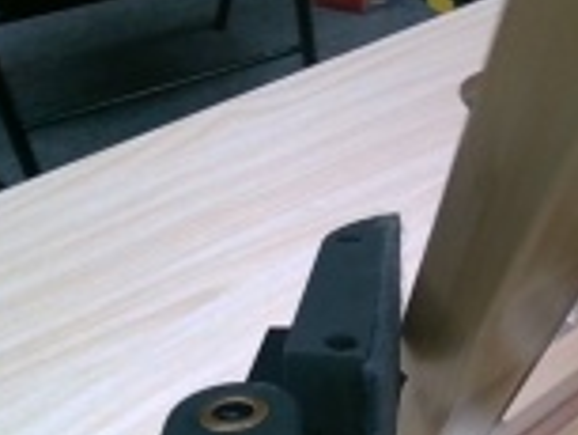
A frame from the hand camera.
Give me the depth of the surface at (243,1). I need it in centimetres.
Depth: 169.1 cm.
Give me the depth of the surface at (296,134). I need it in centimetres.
Depth: 45.0 cm.
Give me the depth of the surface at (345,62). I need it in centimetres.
Depth: 49.6 cm.
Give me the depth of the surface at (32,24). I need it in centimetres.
Depth: 165.1 cm.
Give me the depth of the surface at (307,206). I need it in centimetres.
Depth: 41.1 cm.
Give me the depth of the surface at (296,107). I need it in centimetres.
Depth: 46.8 cm.
